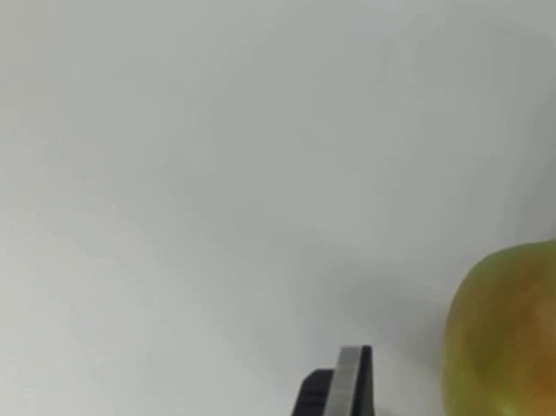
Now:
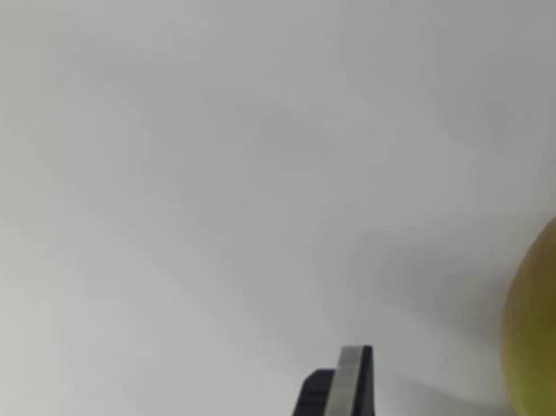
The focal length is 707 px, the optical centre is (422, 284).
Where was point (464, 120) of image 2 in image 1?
[431, 159]
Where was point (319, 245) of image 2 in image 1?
[291, 260]
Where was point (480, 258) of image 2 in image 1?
[435, 289]
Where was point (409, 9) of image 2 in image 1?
[391, 55]
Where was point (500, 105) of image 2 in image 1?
[465, 149]
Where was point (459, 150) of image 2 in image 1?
[424, 186]
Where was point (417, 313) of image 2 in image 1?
[373, 334]
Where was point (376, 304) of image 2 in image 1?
[337, 321]
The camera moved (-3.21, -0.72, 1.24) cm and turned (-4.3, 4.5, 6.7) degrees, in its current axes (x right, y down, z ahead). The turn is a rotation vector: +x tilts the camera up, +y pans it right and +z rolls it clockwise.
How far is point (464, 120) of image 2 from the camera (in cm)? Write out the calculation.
Match in image 1: (431, 159)
Lens distortion: small
Without the rotation = (431, 159) rotated by (4.3, -4.5, -6.7) degrees = (357, 106)
Shift in x = 357 − 464 = -107 px
Pixels from centre = 357 − 422 = -65 px
Depth = (focal length × move right − pixels from centre × move ahead) ÷ shift = (707 × (-3.21) − (-65) × 1.24) ÷ (-107) = (-2269.47 − (-80.6)) ÷ (-107) = -2188.87 ÷ (-107) = 20.5 cm
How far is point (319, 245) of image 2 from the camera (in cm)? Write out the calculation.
Match in image 1: (291, 260)
Lens distortion: small
Without the rotation = (291, 260) rotated by (4.3, -4.5, -6.7) degrees = (227, 225)
Shift in x = 227 − 319 = -92 px
Pixels from centre = 227 − 422 = -195 px
Depth = (focal length × move right − pixels from centre × move ahead) ÷ shift = (707 × (-3.21) − (-195) × 1.24) ÷ (-92) = (-2269.47 − (-241.8)) ÷ (-92) = -2027.67 ÷ (-92) = 22.0 cm
